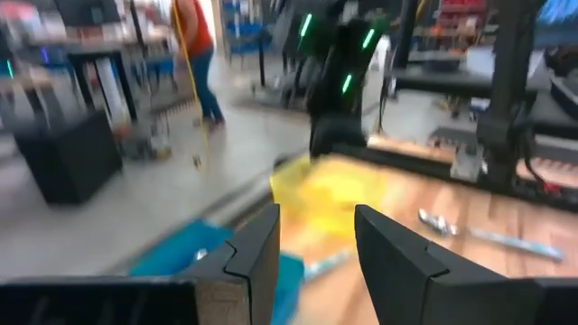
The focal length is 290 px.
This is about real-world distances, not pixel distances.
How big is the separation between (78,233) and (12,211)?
0.657 meters

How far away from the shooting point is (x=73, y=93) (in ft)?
9.276

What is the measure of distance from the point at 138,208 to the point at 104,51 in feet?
5.525

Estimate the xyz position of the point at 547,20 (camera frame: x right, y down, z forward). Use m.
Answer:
(0.705, -0.399, 0.799)

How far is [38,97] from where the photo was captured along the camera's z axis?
228.3 cm

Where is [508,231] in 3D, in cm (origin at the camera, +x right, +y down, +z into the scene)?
(36.2, 11.1, 48.2)

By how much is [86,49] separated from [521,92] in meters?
3.242

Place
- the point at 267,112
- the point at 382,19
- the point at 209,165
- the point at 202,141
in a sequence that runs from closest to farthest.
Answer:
the point at 382,19 < the point at 209,165 < the point at 202,141 < the point at 267,112

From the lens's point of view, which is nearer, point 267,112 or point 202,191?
point 202,191

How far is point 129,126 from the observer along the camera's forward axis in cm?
326.1

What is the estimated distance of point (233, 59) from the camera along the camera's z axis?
592.4 cm

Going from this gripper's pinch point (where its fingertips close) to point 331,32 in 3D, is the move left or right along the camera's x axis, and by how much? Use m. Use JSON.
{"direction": "right", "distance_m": 0.037}

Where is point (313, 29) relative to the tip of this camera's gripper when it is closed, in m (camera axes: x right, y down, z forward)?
(0.015, -0.172, 0.219)

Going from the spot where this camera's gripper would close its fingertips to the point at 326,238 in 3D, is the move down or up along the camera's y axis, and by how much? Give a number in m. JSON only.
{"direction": "down", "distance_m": 0.102}

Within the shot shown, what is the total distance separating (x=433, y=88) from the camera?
36.42 inches

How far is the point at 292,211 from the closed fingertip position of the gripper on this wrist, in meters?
0.428

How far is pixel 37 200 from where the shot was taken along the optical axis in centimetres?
214.5

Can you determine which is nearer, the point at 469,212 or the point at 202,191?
the point at 469,212

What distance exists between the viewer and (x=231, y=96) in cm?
465.5

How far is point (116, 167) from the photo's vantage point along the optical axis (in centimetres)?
249.2

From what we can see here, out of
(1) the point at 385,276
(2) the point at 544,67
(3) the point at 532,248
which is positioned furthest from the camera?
(2) the point at 544,67

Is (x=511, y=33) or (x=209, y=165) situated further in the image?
(x=209, y=165)

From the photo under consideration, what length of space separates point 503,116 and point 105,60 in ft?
10.805

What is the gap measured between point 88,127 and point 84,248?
0.951 m

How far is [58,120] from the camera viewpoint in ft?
6.683

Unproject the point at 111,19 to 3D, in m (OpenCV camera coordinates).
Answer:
(-1.731, -1.402, 2.782)

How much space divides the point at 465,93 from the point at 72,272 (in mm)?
1981
